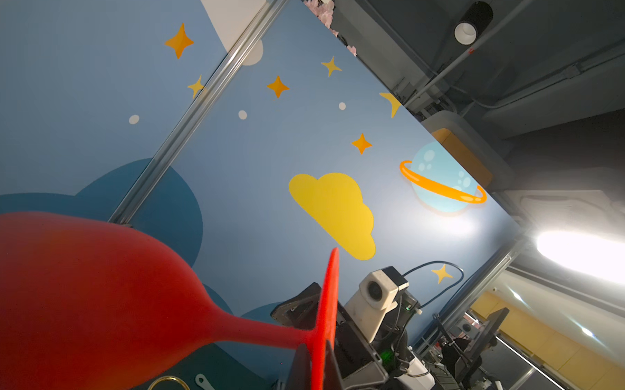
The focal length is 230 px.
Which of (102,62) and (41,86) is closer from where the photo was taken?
(41,86)

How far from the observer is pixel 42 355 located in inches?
2.92

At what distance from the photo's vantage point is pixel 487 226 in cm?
78.1

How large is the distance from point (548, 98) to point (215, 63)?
2594 millimetres

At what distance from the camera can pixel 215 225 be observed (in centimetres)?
74.3

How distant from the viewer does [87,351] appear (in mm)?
80

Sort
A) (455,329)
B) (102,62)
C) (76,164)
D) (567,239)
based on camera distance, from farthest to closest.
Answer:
(455,329) → (567,239) → (76,164) → (102,62)

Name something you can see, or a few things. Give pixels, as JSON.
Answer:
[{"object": "red wine glass", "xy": [91, 294]}]

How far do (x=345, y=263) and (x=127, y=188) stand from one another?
700mm

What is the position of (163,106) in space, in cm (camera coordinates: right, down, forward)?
(-37.4, -20.2, 60.6)

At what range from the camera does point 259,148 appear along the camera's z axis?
0.740 metres

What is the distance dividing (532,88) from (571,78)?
1.052 feet

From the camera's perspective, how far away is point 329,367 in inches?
2.89

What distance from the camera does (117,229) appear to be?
11.2 centimetres

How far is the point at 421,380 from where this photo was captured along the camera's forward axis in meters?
0.466

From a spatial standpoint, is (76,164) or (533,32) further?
(533,32)

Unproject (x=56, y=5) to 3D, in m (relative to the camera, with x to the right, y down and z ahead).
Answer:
(-0.333, -0.229, 0.329)

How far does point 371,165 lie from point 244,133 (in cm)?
40.8
